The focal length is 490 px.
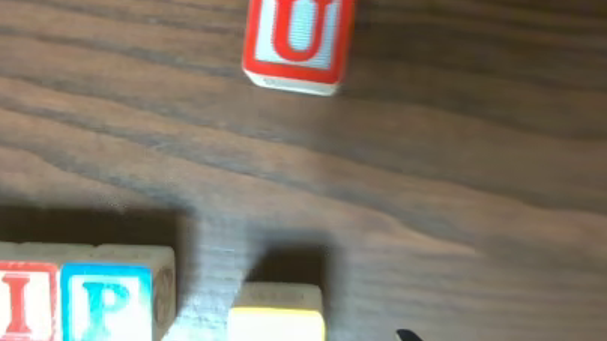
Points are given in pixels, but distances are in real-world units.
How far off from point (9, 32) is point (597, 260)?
9.08 inches

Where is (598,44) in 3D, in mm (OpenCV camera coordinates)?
(102, -44, 177)

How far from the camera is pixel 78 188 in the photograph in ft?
0.59

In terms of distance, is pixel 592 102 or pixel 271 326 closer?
pixel 271 326

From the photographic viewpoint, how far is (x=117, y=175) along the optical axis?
179 mm

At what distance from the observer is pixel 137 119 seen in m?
0.18

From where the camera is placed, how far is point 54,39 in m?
0.18

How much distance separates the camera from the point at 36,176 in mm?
179

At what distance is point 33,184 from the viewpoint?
0.18 metres

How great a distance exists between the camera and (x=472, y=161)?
0.585 feet

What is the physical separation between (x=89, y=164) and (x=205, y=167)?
0.144ft

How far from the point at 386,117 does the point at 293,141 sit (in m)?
0.03

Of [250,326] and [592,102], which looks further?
[592,102]

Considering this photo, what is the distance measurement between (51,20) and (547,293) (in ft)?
0.68

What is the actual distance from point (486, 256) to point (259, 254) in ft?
0.27

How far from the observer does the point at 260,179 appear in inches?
7.04

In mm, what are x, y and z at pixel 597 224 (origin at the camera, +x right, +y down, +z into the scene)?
(105, 20, 179)

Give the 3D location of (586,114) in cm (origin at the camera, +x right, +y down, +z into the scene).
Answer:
(10.0, -1.9, 17.8)

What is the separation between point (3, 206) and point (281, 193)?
0.11m

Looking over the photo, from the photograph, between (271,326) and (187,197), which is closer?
(271,326)

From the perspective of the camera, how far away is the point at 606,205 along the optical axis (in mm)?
179
